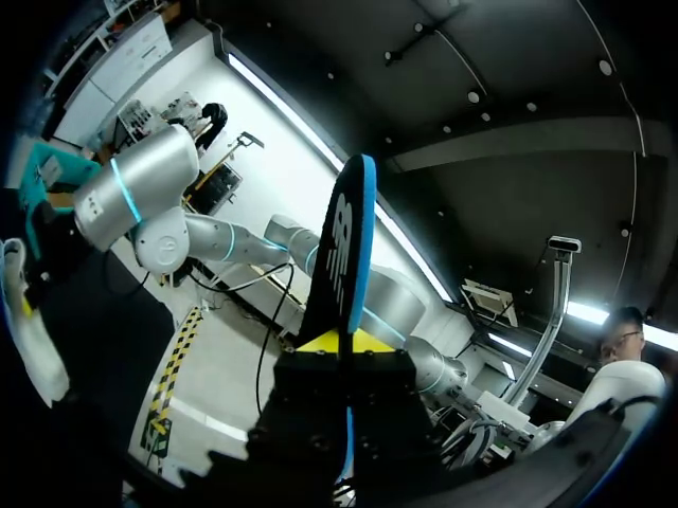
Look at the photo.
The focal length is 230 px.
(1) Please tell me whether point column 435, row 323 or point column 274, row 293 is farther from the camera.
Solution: point column 435, row 323
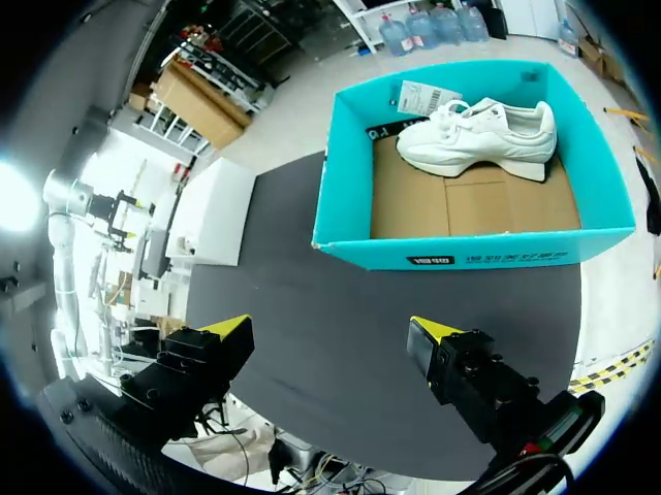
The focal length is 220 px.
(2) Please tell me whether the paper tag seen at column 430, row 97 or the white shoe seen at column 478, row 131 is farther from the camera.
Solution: paper tag
